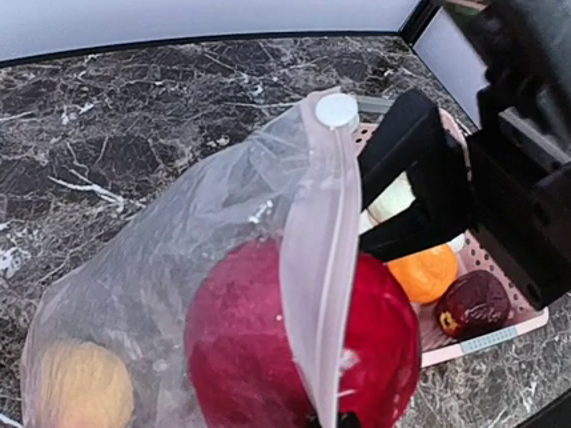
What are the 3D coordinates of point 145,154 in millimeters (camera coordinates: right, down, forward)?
(-145, -60, 455)

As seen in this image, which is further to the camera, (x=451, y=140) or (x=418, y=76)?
(x=418, y=76)

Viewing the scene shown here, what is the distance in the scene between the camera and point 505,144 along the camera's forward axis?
14.6cm

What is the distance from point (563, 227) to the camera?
106 millimetres

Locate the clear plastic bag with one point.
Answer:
(135, 292)

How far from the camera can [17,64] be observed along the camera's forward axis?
45.2cm

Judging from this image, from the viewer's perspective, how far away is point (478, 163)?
0.158 metres

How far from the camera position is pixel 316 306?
9.5cm

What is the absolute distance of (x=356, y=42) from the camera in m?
0.722

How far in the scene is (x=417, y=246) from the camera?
179mm

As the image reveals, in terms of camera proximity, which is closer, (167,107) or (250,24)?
(167,107)

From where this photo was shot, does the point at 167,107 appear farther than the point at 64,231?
Yes

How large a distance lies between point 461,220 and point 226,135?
0.368m

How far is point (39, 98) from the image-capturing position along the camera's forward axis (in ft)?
1.445

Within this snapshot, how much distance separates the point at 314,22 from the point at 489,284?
50.4cm

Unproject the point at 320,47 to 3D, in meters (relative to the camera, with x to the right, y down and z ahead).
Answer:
(0.052, -0.257, 0.674)

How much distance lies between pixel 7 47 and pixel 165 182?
275mm

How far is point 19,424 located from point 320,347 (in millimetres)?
314
